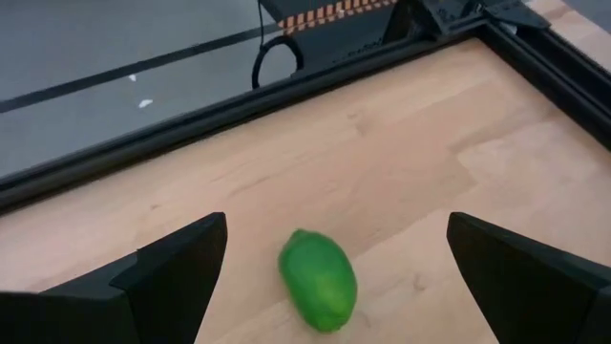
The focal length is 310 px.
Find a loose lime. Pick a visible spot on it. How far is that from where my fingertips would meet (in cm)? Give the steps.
Where the fingertips would meet: at (336, 229), depth ≈ 11.0 cm
Loose lime: at (317, 280), depth ≈ 19.0 cm
Ahead = object depth - fingertip depth = 19.0 - 11.0 = 8.0 cm
Right of the fingertips ≈ -0.4 cm
Down from the fingertips ≈ 4.6 cm
Total distance = √(ahead² + right² + down²) = √(8.0² + (-0.4)² + 4.6²) = 9.2 cm
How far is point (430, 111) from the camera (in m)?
0.321
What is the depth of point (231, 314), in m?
0.215
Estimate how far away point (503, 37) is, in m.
0.365
